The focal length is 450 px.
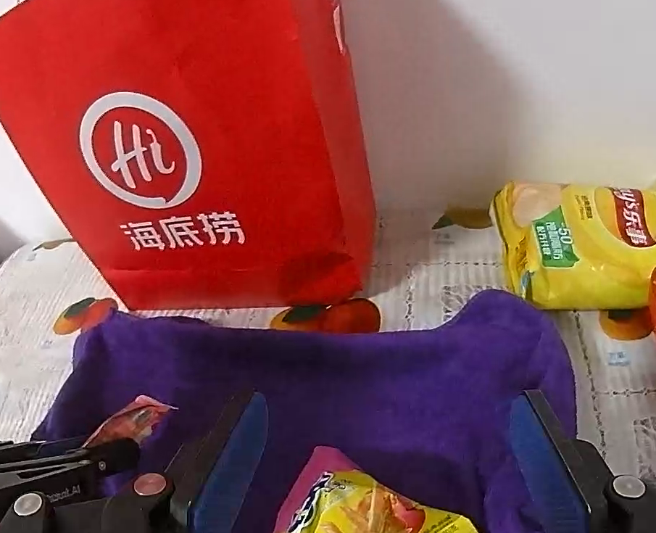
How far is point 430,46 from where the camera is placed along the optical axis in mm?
283

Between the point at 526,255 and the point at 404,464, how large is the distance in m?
0.15

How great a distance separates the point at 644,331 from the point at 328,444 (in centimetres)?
23.4

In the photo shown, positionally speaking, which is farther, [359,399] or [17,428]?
[17,428]

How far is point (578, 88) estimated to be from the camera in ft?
0.92

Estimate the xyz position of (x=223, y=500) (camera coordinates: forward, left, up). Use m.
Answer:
(0.080, 0.022, -0.047)

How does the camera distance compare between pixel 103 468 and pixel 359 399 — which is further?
pixel 359 399

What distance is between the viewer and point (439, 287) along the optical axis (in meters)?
0.33

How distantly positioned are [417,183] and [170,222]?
0.673ft

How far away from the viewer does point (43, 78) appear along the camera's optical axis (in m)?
0.21

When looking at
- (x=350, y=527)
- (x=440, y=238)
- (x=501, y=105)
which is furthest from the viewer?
(x=440, y=238)

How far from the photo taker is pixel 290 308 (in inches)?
13.42

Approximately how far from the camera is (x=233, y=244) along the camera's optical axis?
28.9 centimetres

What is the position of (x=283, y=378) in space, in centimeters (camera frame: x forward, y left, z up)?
(28.5, 3.0, -7.3)

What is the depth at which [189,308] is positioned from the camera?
35.7 centimetres

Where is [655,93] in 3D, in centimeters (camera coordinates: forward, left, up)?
(26.4, -25.2, 14.1)

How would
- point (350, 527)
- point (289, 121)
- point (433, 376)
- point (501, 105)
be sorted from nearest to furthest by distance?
point (350, 527) < point (289, 121) < point (433, 376) < point (501, 105)

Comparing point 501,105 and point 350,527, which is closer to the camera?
point 350,527

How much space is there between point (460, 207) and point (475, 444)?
0.22 meters

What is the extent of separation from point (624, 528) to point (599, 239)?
257 mm

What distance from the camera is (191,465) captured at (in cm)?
8.1

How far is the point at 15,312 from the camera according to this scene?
416 millimetres

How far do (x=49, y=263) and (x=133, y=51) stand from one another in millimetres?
371
